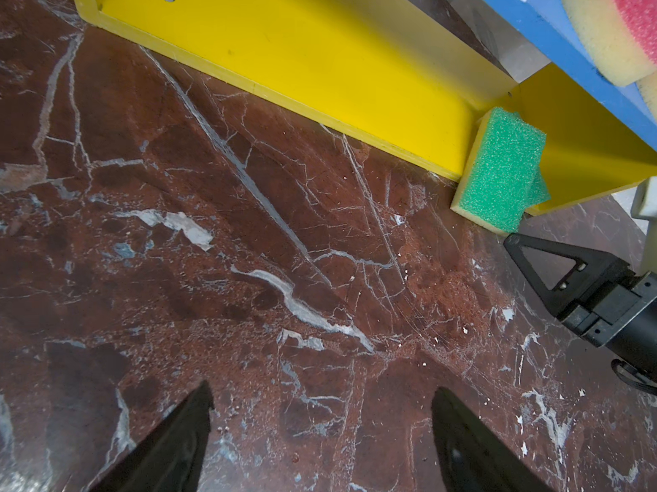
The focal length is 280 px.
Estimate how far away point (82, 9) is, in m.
0.176
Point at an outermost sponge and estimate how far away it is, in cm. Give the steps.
Pixel: (495, 195)
Edges: (490, 229), (527, 123)
Apparent size = sqrt((527 - 490)**2 + (229 - 123)**2) = 112 px
Physical size ~ 12.0 cm
Distance from the camera = focal length * physical size / apparent size = 280 * 12.0 / 112 = 30.0 cm
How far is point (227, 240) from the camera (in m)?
0.194
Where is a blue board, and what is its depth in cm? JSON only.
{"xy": [531, 11], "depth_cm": 15.6}
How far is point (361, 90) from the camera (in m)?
0.272
